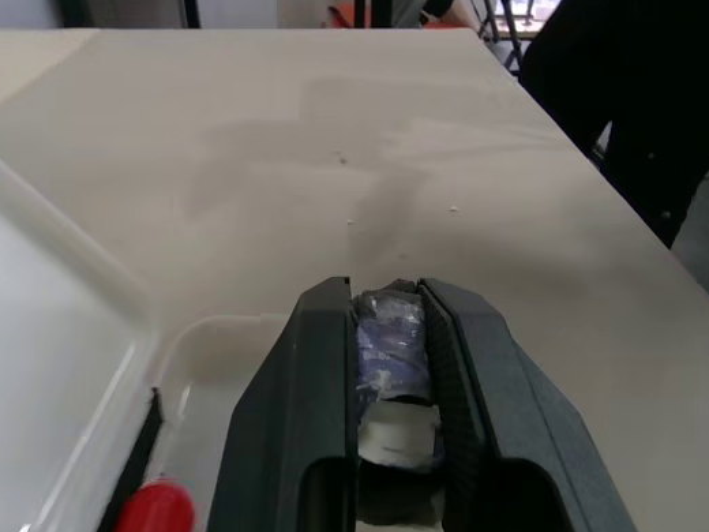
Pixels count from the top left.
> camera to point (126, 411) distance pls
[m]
~0.153 metres
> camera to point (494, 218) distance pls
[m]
~0.285 metres
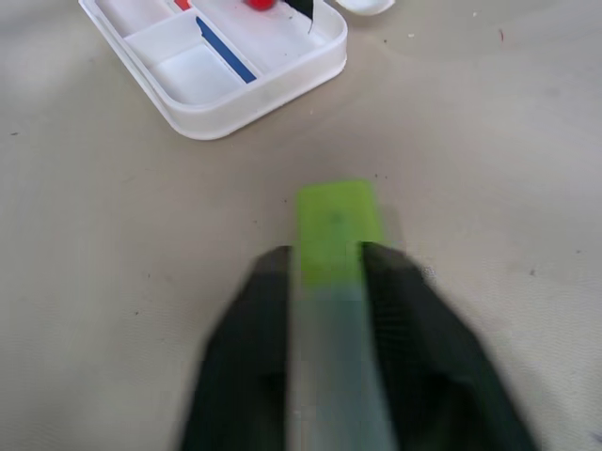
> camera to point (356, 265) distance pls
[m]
~0.107 metres
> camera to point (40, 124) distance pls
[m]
~0.161 metres
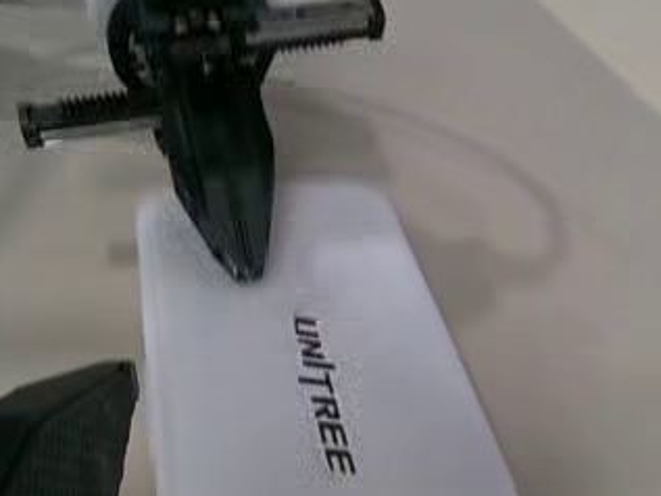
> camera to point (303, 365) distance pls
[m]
~0.237 metres
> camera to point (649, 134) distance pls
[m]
~0.411 metres
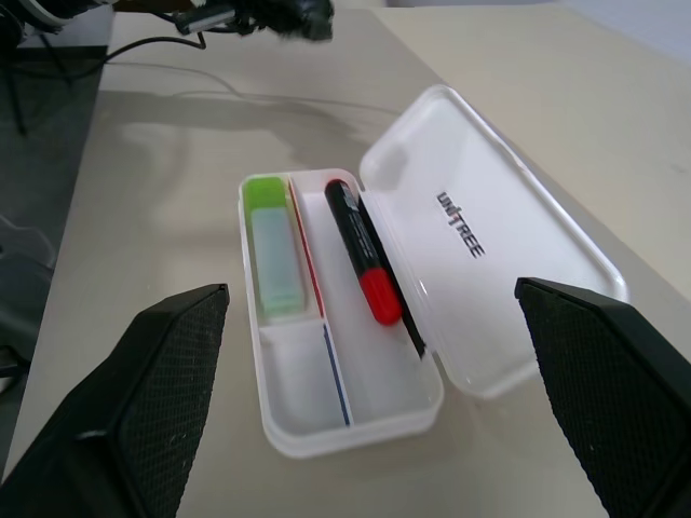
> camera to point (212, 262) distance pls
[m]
~0.271 metres
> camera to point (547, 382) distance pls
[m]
~0.088 metres
